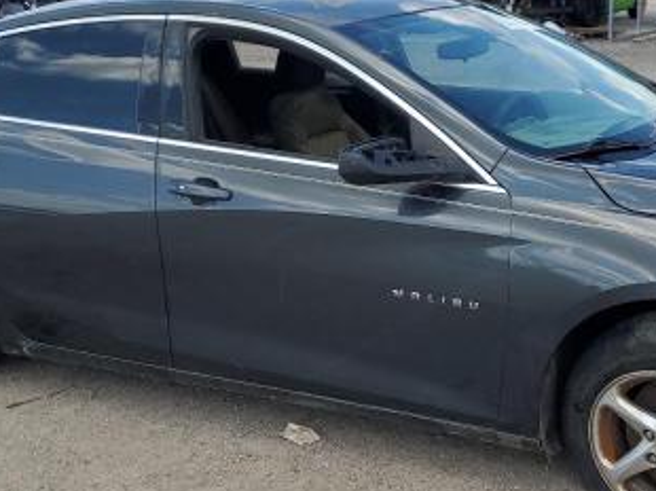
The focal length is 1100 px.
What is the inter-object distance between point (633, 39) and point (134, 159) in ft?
60.0

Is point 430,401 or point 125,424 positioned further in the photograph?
point 125,424

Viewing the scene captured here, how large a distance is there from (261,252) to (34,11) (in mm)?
1544

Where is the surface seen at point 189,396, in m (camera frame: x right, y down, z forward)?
(-0.55, 0.60, 4.47)

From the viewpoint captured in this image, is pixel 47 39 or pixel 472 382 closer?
pixel 472 382

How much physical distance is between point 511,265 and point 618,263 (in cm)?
32

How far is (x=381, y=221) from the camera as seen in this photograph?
340cm

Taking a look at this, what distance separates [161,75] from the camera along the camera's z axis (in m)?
3.95

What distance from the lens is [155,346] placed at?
4023 millimetres

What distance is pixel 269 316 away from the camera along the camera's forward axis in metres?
3.71

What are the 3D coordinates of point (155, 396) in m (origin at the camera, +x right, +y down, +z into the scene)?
(-0.68, 0.60, 4.49)

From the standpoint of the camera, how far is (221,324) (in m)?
3.83

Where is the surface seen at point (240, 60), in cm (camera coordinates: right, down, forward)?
(-32, -67, 405)

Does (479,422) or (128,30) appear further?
(128,30)

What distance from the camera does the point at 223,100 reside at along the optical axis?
3.96 meters

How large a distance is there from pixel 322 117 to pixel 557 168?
95cm

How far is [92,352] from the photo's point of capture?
167 inches

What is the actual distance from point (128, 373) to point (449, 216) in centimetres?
154

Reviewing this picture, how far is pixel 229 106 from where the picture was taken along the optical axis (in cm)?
397

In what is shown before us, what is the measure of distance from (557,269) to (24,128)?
219 centimetres

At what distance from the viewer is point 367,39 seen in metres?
3.67
